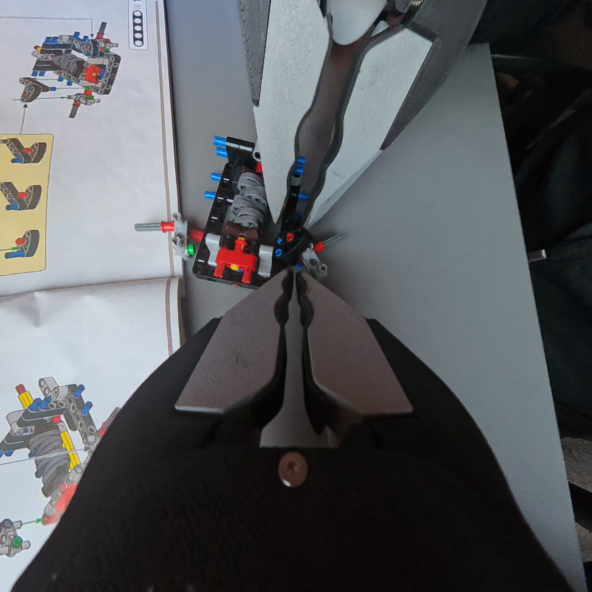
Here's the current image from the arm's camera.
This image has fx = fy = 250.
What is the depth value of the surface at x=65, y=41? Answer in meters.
approximately 0.190 meters
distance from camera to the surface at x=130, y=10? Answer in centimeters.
approximately 20.3 centimeters
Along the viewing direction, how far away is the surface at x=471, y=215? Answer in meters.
approximately 0.202 meters
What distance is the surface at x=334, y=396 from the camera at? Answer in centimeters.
approximately 6.8 centimeters
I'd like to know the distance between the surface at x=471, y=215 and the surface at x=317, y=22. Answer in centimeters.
approximately 17.6 centimeters
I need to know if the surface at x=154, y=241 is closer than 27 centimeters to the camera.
yep
